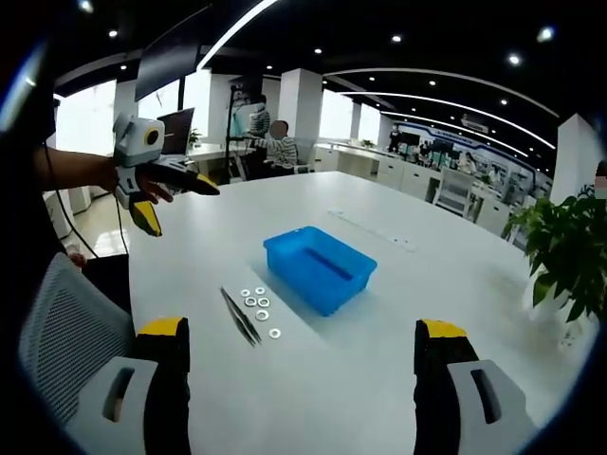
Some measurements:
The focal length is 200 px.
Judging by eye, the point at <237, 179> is 2.38 meters from the camera.
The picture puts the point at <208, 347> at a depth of 0.20 meters.
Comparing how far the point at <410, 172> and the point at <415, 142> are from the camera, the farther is the point at <415, 142>.
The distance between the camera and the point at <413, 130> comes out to 5.10 meters.
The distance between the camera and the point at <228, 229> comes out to 0.48 meters.
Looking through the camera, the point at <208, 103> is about 3.22 meters away.
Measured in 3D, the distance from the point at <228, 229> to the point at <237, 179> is 2.12 meters.
